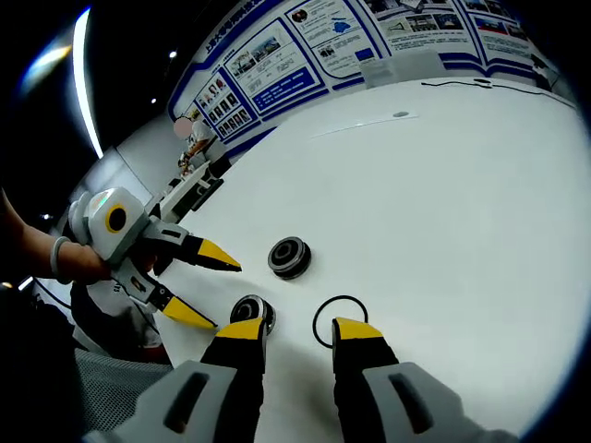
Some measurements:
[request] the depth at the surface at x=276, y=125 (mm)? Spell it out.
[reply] two thousand five hundred fourteen millimetres
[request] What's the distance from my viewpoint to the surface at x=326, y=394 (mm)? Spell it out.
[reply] ninety-five millimetres
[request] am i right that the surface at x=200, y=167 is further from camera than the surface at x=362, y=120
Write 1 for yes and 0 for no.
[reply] 1
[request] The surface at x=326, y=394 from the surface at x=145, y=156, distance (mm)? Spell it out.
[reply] four thousand seven hundred one millimetres
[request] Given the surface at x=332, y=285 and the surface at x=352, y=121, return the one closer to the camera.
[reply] the surface at x=332, y=285
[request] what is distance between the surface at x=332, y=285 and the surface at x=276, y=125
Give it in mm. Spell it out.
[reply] two thousand eight hundred thirty millimetres
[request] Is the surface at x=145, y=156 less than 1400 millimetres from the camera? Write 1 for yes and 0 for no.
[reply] 0
